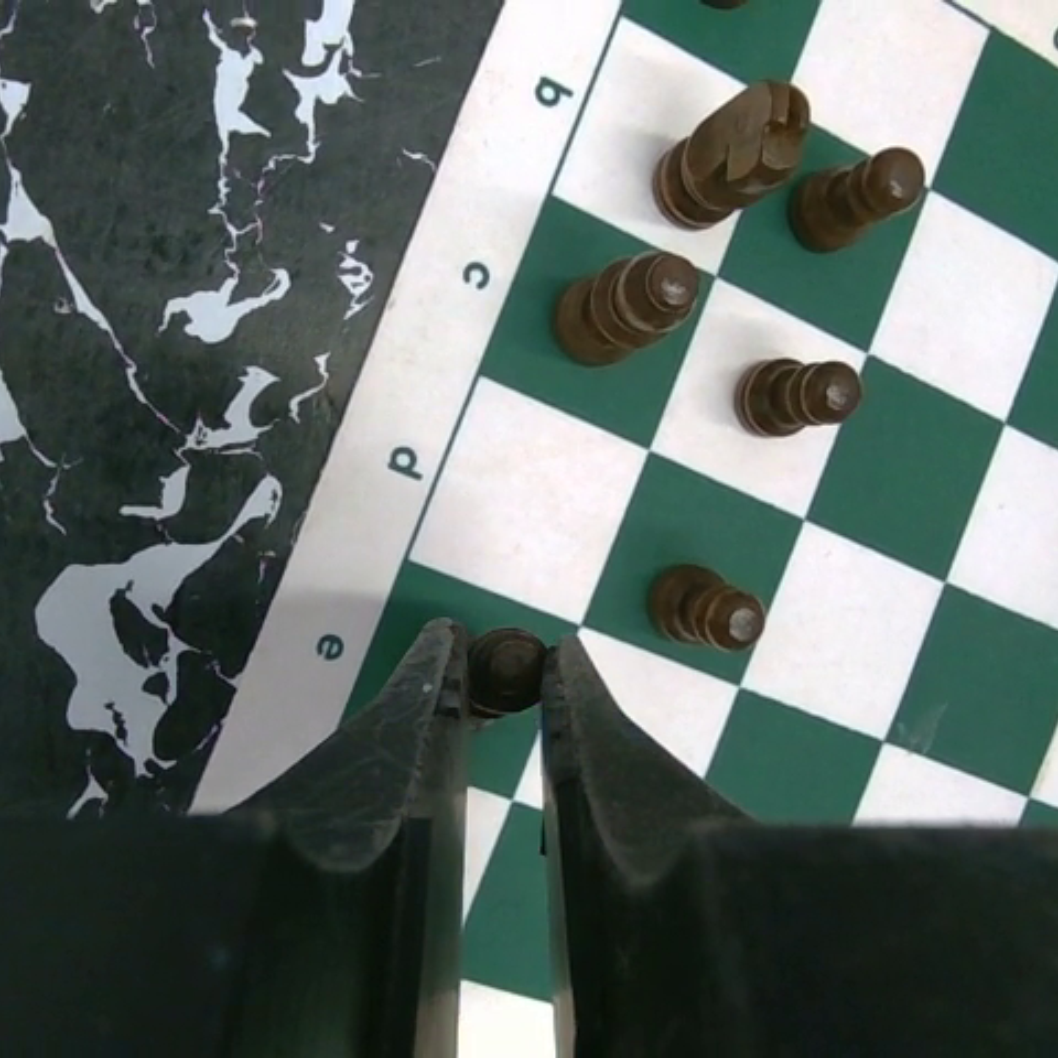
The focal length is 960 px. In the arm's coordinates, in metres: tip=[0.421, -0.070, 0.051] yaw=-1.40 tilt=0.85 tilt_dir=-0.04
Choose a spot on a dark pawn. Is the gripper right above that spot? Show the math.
Dark pawn: at (845, 197)
Spot straight below the gripper: (500, 647)
Offset right in the image ≈ 0.068 m
Offset up in the image ≈ 0.080 m
Image right, in the arm's axes = (cos(yaw), sin(yaw)) = (cos(-1.40), sin(-1.40)) = (0.170, -0.985)
Image up, in the arm's axes = (-sin(yaw), cos(yaw)) = (0.985, 0.170)
Move = offset right × image right + offset up × image up = 0.068 × (0.170, -0.985) + 0.080 × (0.985, 0.170) = (0.090, -0.053) m
New position = tip + move = (0.421, -0.070) + (0.090, -0.053) = (0.511, -0.123) m
Distance to move = √(0.090² + (-0.053)²) = 0.104 m
Lined up (within 0.02 m)? 0.104 ≥ 0.02, so no
